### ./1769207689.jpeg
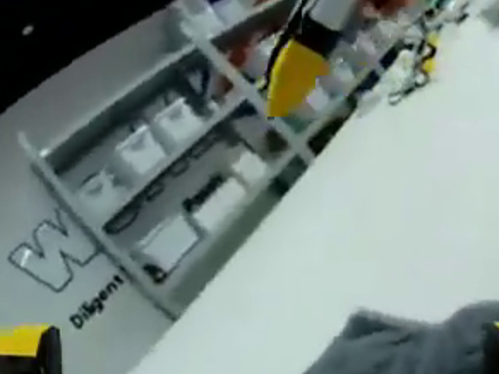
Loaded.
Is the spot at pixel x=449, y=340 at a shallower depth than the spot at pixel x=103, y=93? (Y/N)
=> Y
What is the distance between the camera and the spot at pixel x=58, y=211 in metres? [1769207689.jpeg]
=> 2.5 meters
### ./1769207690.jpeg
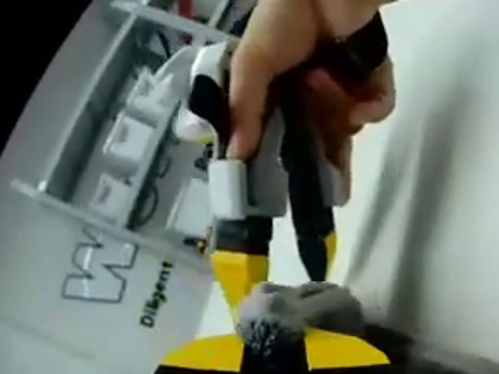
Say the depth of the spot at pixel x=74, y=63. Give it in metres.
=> 2.9 meters
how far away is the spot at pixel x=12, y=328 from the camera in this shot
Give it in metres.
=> 2.2 meters
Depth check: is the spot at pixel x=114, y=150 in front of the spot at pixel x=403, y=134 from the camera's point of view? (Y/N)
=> N
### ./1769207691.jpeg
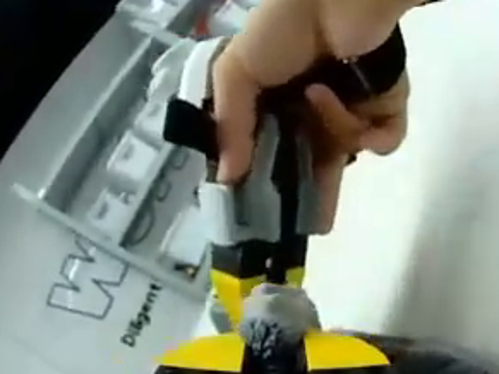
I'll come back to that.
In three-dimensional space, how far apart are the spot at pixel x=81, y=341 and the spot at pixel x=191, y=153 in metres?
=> 1.8 meters
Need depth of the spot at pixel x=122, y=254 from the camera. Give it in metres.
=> 2.0 meters
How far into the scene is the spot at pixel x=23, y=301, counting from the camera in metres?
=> 2.3 meters
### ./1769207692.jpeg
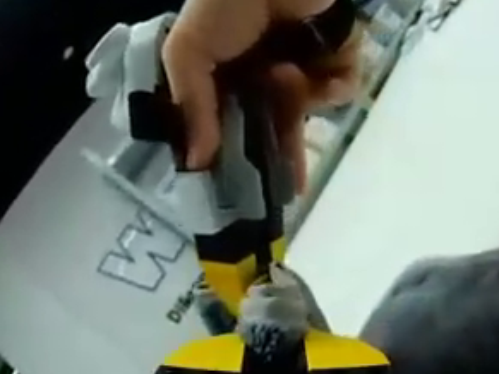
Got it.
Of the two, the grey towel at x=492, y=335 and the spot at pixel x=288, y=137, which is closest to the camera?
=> the grey towel at x=492, y=335
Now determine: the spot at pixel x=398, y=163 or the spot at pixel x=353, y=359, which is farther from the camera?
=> the spot at pixel x=398, y=163
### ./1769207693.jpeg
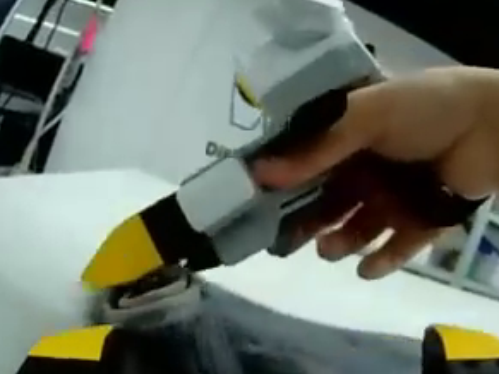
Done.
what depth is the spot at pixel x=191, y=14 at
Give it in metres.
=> 2.6 meters
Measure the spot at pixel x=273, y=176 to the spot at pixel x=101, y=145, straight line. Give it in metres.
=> 2.6 meters
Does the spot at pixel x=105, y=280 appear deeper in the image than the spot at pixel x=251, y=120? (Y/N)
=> N
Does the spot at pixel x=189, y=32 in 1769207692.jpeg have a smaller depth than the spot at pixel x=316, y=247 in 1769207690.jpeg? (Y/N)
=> Y
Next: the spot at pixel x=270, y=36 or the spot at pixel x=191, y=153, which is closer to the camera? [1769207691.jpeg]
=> the spot at pixel x=270, y=36
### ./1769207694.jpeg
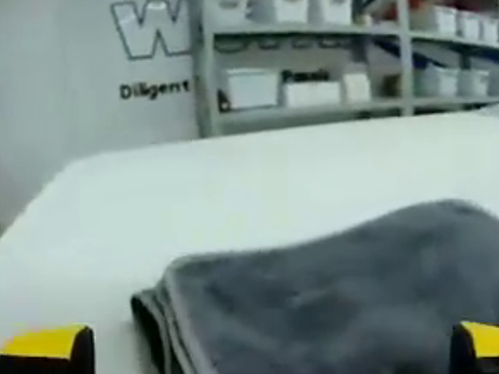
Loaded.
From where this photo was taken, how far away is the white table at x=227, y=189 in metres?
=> 0.6 meters
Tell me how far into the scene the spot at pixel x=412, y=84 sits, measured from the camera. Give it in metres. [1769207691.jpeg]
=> 0.4 meters
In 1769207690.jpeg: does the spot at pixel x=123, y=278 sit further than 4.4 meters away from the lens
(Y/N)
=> N
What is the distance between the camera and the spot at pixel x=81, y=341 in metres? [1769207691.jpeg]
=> 2.3 meters
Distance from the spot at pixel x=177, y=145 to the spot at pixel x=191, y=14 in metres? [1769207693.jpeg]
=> 1.0 meters
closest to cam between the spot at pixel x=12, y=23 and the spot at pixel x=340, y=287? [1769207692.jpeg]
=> the spot at pixel x=340, y=287
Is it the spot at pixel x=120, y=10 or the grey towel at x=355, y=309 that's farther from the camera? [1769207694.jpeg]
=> the spot at pixel x=120, y=10
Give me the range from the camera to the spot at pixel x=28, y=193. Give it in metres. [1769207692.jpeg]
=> 2.7 meters
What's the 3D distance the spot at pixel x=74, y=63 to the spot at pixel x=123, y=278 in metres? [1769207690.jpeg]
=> 2.0 meters
